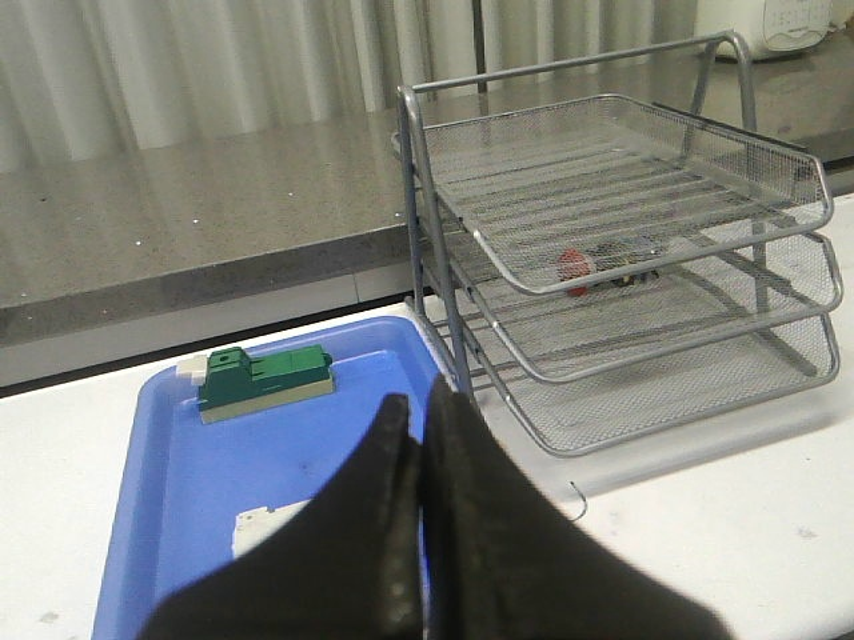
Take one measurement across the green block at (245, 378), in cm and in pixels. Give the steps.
True size ≈ 11.9 cm
Opposite edges: (199, 389), (331, 359)
Size in the image = √((331 - 199)² + (389 - 359)²) = 135 px
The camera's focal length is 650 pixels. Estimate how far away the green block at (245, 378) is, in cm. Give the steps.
Distance from the camera = focal length · true size / size in the image = 650 · 11.9 / 135 = 57.3 cm
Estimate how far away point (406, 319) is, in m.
0.655
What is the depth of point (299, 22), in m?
1.194
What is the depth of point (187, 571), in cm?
44.4
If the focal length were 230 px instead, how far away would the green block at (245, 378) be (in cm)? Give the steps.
Distance from the camera = focal length · true size / size in the image = 230 · 11.9 / 135 = 20.3 cm
